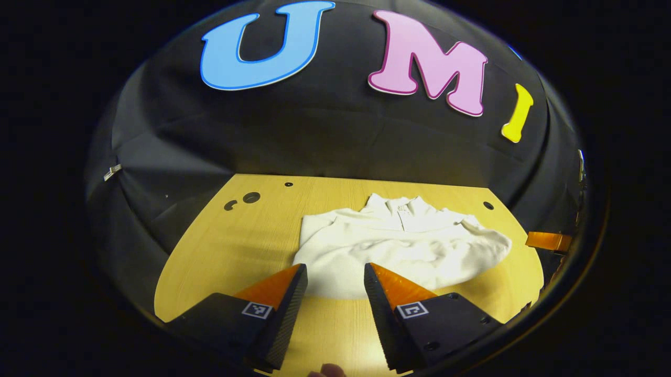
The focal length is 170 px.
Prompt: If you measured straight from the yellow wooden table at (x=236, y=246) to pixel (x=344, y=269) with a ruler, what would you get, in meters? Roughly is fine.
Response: 0.25 meters.

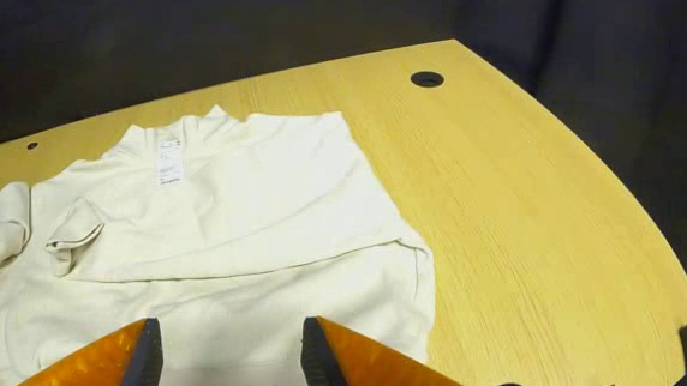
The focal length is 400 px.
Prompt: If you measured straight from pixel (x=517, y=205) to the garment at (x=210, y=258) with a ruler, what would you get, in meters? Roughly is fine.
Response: 0.35 meters.

